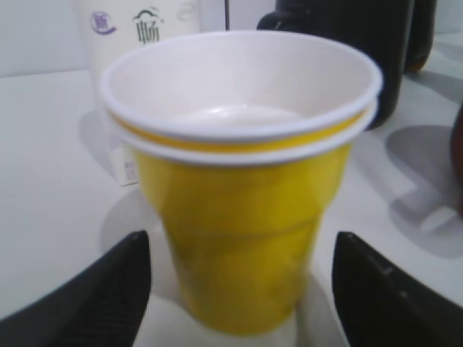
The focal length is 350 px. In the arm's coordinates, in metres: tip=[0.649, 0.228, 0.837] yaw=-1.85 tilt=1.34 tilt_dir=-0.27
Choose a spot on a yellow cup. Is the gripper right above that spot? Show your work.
Yellow cup: at (242, 189)
Where the gripper would land: (240, 302)
Error right in the picture ≈ 0.001 m
Error up in the picture ≈ -0.019 m, ignoring height (the point only appears above the landing spot because of the viewpoint)
Picture right, in the arm's axes = (cos(yaw), sin(yaw)) = (cos(-1.85), sin(-1.85)) = (-0.276, -0.961)
Picture up, in the arm's axes = (-sin(yaw), cos(yaw)) = (0.961, -0.276)
Move = error right * picture right + error up * picture up = 0.001 * (-0.276, -0.961) + (-0.019) * (0.961, -0.276) = (-0.019, 0.004) m
Goal = tip + move = (0.649, 0.228) + (-0.019, 0.004) = (0.630, 0.232) m
Distance to move = sqrt((-0.019)^2 + 0.004^2) = 0.019 m
Lined up (within 0.02 m)? 0.019 < 0.02, so yes
